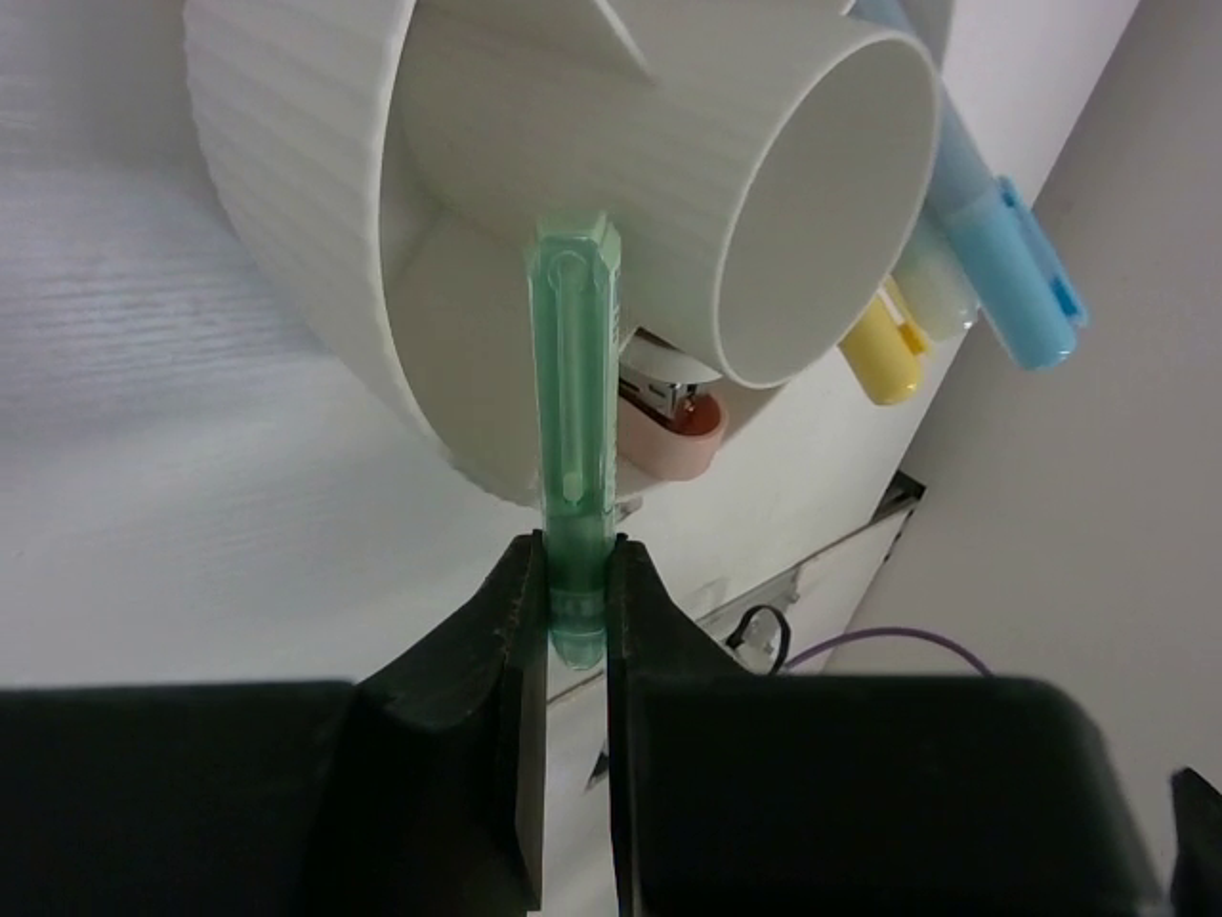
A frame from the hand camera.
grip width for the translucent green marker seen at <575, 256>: 0.012 metres.
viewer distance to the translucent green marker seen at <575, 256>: 0.102 metres.
